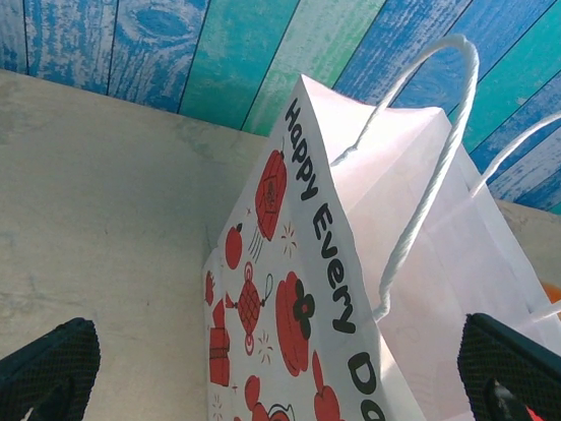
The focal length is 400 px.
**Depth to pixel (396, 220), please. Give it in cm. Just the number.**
28.8

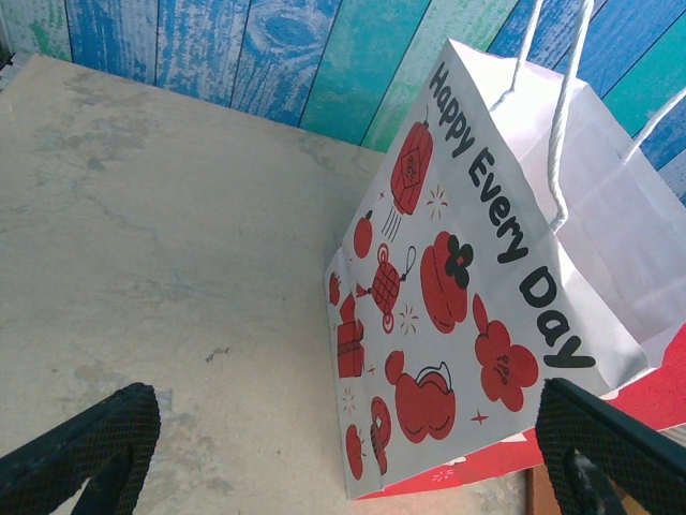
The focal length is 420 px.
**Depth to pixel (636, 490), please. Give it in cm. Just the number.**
6.4

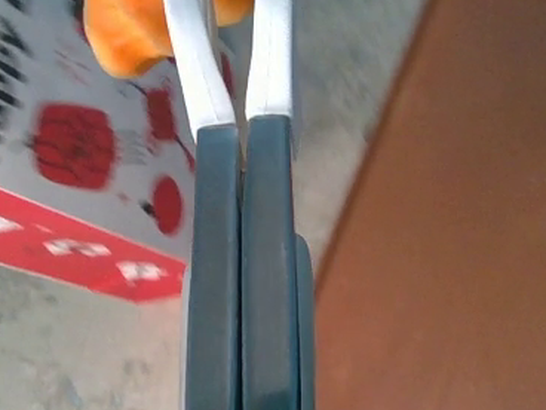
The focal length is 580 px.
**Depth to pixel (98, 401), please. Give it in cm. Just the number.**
48.4

